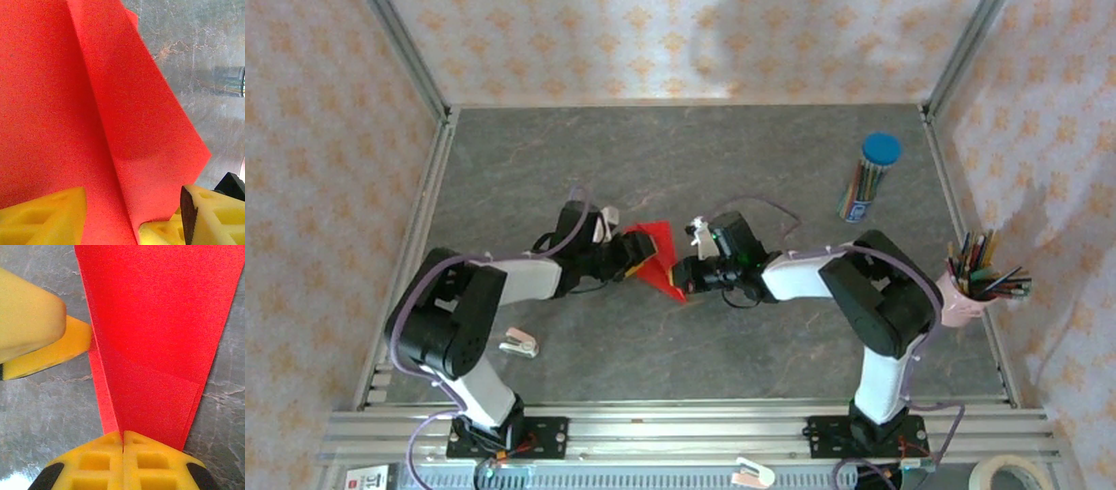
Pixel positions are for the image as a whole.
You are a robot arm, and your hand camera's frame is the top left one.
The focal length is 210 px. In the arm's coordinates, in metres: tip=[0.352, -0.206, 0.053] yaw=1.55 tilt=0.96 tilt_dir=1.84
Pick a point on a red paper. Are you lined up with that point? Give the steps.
Red paper: at (71, 125)
Spot straight below the gripper: (85, 176)
Error right in the picture ≈ -0.005 m
Error up in the picture ≈ 0.030 m
Picture right, in the arm's axes = (cos(yaw), sin(yaw)) = (cos(1.55), sin(1.55)) = (0.021, 1.000)
Picture up, in the arm's axes = (-sin(yaw), cos(yaw)) = (-1.000, 0.021)
Move = error right × picture right + error up × picture up = -0.005 × (0.021, 1.000) + 0.030 × (-1.000, 0.021) = (-0.030, -0.004) m
New position = tip + move = (0.352, -0.206) + (-0.030, -0.004) = (0.322, -0.210) m
Distance to move = √((-0.030)² + (-0.004)²) = 0.030 m
Lined up (within 0.02 m)? 0.030 ≥ 0.02, so no
